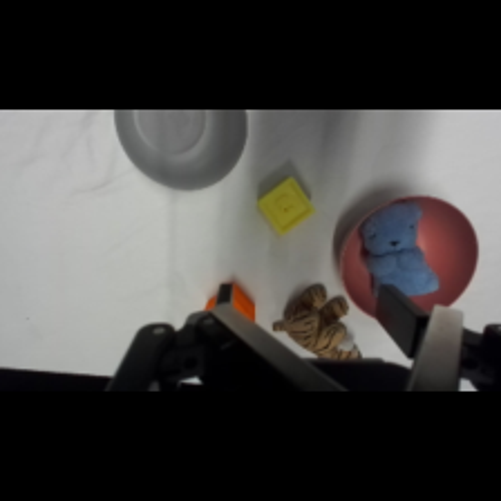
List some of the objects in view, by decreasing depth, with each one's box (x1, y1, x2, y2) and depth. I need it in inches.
- orange block: [206, 284, 255, 322], 16.2 in
- pink bowl: [340, 197, 479, 315], 15.5 in
- blue teddy bear: [362, 204, 438, 295], 14.0 in
- yellow block: [257, 179, 315, 235], 14.0 in
- gray bowl: [114, 110, 248, 190], 13.0 in

